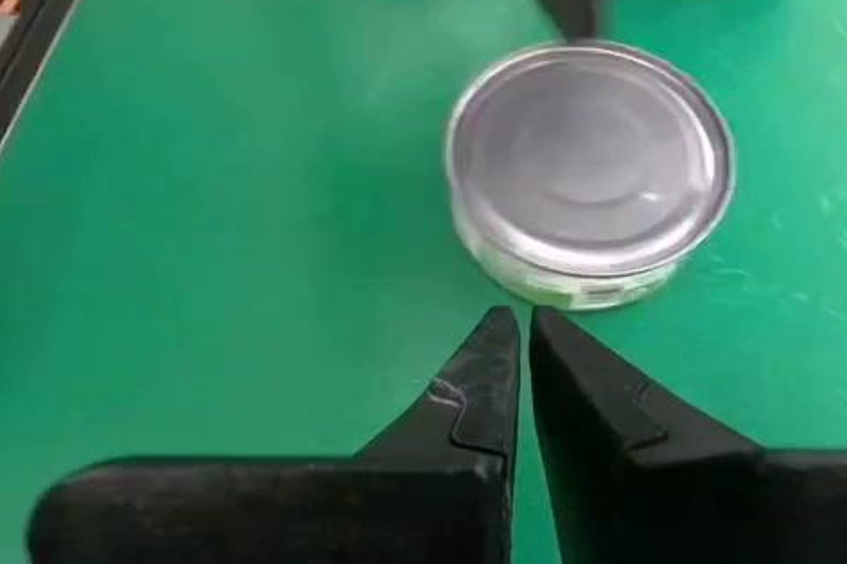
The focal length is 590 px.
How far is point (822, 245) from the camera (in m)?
0.20
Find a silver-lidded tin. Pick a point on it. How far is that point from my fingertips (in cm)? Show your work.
Where the fingertips would meet: pixel (535, 335), depth ≈ 10.9 cm
Silver-lidded tin: pixel (591, 157), depth ≈ 16.0 cm
Forward = object depth − fingertip depth = 16.0 − 10.9 = 5.1 cm
Right of the fingertips ≈ 2.0 cm
Down from the fingertips ≈ -4.0 cm
Straight-line distance = √(forward² + right² + down²) = √(5.1² + 2.0² + (-4.0)²) = 6.8 cm
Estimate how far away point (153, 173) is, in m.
0.21
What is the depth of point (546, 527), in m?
0.16
